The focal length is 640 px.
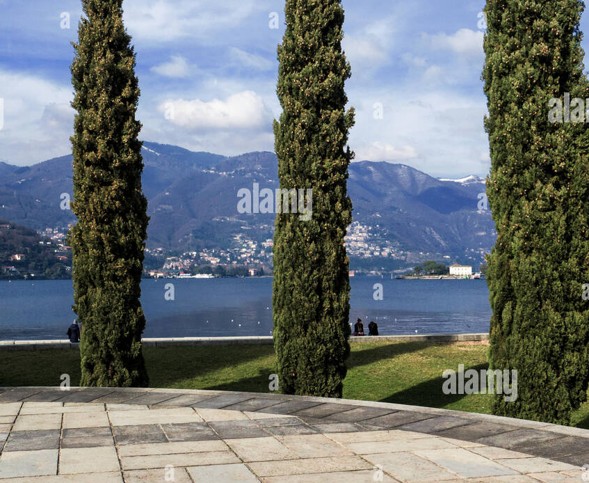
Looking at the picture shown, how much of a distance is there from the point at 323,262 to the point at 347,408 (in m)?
4.68

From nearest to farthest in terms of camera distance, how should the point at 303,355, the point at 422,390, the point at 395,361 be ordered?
the point at 303,355
the point at 422,390
the point at 395,361

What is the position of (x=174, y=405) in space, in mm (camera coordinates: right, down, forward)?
(-1774, 2409, 9349)

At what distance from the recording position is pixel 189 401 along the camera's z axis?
9566 mm

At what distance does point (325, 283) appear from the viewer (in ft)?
43.7

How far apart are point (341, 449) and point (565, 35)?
312 inches

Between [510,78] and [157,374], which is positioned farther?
[157,374]

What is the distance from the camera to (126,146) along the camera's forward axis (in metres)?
14.1

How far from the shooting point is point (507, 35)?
10873mm

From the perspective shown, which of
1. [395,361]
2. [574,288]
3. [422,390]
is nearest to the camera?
[574,288]

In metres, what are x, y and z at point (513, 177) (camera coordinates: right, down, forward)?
(3.64, -1.07, 10.72)

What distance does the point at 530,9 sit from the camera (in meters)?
10.6

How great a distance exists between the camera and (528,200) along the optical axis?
10.6 m

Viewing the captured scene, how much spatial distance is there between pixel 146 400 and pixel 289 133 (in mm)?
6379

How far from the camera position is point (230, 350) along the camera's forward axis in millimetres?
23496

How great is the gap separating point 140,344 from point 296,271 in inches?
151

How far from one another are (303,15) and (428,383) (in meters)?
10.7

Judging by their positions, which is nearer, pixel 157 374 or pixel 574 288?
pixel 574 288

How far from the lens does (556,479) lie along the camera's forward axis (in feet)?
18.9

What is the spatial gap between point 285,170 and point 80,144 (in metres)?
4.60

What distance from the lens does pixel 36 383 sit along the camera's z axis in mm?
17713

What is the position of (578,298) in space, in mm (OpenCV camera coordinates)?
(4596, 916, 10473)

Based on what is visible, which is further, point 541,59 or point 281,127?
point 281,127
